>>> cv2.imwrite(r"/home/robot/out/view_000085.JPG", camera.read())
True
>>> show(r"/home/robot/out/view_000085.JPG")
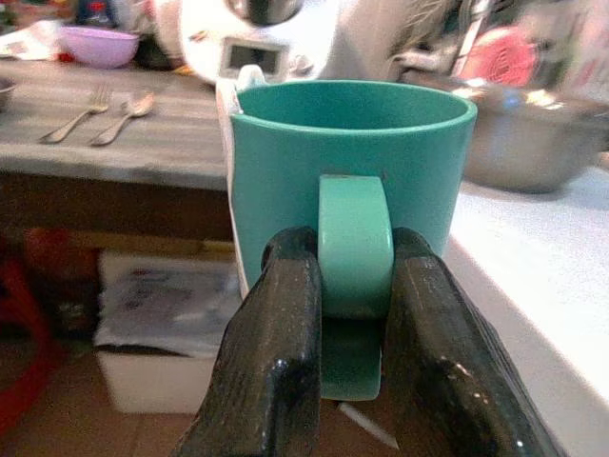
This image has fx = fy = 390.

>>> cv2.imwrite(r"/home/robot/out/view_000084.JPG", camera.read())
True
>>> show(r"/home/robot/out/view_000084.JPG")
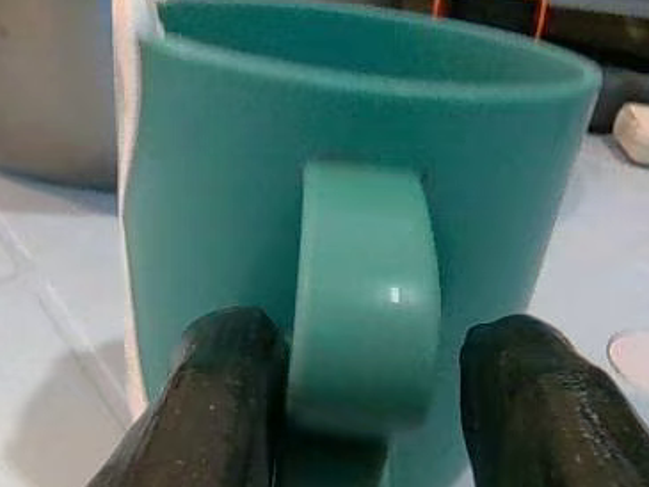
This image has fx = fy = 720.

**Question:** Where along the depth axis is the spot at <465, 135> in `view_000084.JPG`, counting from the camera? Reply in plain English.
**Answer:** Looks like 9.6 centimeters.

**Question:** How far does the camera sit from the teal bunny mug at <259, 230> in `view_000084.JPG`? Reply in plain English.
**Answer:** It's 9.9 centimeters away.

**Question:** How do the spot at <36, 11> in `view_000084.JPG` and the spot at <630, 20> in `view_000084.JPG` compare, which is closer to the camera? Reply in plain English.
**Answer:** Closer: the spot at <36, 11> in `view_000084.JPG`

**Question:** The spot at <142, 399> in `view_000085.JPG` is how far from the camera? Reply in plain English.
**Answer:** Somewhere near 88.8 centimeters.

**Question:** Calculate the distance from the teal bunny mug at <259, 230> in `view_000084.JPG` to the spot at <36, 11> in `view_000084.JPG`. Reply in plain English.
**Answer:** 18.3 centimeters or so.

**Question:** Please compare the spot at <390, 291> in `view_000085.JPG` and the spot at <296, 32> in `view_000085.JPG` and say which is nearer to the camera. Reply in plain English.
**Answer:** I'd say the spot at <390, 291> in `view_000085.JPG`.

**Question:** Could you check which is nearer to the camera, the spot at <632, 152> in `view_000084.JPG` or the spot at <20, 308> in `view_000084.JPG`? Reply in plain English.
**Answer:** It's the spot at <20, 308> in `view_000084.JPG`.

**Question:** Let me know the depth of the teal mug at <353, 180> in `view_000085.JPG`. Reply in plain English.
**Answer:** I'd estimate 8.9 centimeters.

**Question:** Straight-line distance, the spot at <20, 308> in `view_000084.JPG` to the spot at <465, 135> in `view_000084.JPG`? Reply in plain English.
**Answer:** About 15.3 centimeters apart.

